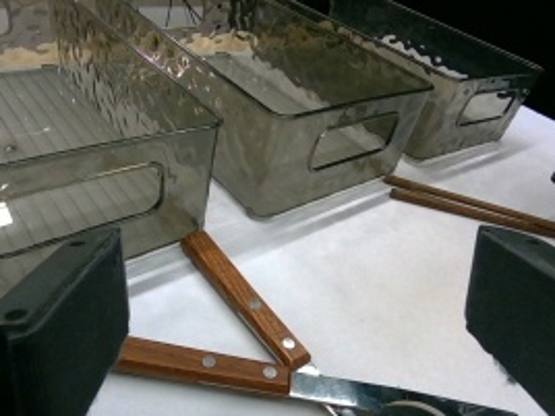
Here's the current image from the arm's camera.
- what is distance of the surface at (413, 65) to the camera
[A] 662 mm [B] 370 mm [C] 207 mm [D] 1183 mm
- B
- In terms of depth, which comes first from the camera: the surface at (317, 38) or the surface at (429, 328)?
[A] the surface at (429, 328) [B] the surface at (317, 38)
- A
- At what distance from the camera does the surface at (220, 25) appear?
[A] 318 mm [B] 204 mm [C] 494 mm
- C
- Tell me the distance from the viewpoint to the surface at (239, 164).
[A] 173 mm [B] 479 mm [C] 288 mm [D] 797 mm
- C
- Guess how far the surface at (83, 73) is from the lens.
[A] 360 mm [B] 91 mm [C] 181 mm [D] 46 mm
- A
